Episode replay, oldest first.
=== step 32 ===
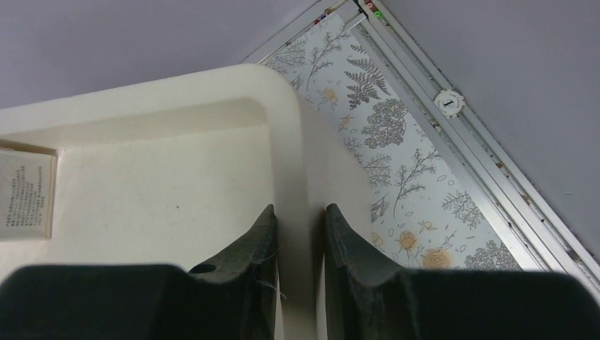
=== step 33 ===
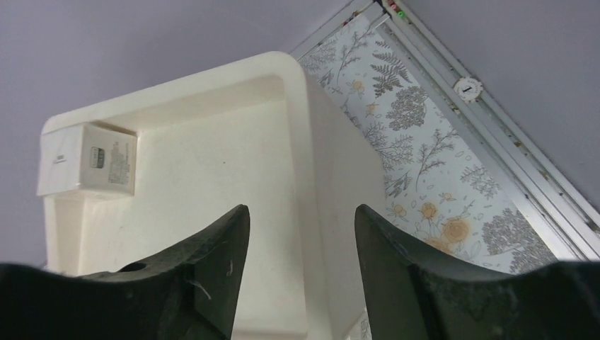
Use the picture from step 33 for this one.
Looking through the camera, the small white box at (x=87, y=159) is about 24.1 cm away.
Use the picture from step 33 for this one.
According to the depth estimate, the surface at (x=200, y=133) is 25.4 cm from the camera.
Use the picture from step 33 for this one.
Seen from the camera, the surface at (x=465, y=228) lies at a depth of 37.8 cm.
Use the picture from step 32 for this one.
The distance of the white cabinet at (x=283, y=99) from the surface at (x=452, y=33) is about 32.8 cm.
